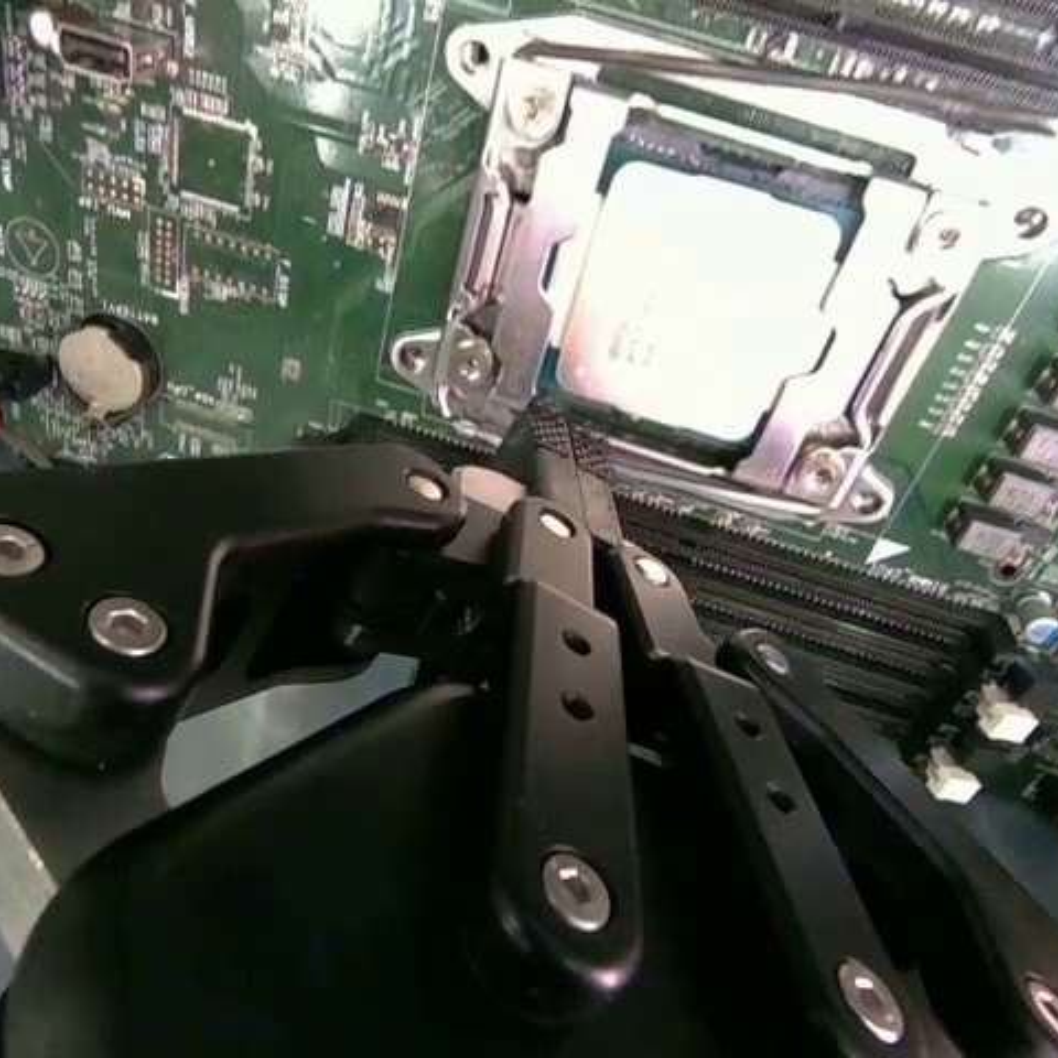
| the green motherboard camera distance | 0.17m |
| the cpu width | 0.04m |
